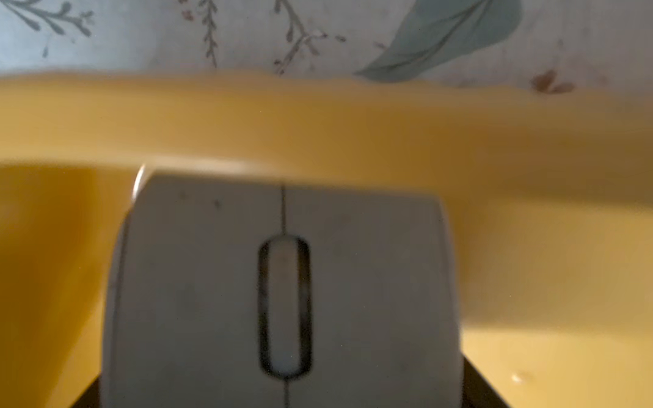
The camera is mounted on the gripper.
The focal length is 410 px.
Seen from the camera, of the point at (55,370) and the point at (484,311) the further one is the point at (484,311).
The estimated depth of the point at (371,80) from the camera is 9.3 centimetres.
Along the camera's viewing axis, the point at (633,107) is 9.4 centimetres out.
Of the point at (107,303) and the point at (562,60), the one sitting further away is the point at (562,60).
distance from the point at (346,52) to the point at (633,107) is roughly 6.5 centimetres
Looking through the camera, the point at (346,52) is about 9.1 centimetres away.
